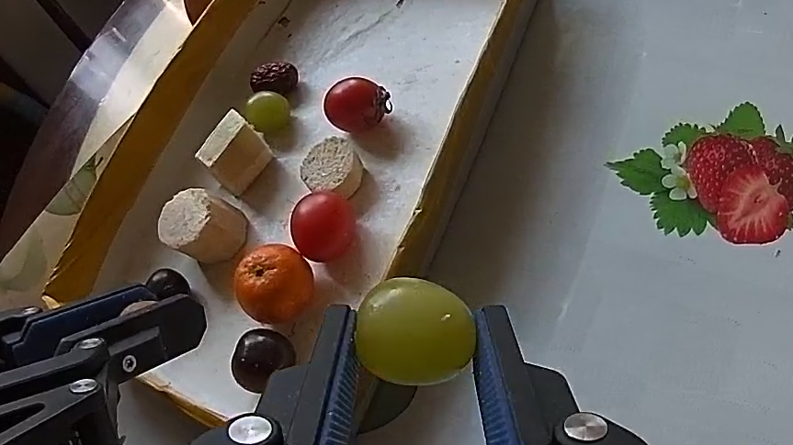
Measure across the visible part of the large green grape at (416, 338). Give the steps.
Physical span ≈ 2.3 cm
Endpoints: (416, 278), (416, 386)
Span in the image = 386 - 278 = 108 px
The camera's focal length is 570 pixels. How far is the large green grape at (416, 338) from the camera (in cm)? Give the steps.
Depth = focal length · physical span / span in the image = 570 · 2.3 / 108 = 12.1 cm
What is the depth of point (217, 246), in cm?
26.6
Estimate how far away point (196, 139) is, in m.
0.329
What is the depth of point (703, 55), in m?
0.254
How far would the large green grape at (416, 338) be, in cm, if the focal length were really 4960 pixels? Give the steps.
Depth = focal length · physical span / span in the image = 4960 · 2.3 / 108 = 105.6 cm
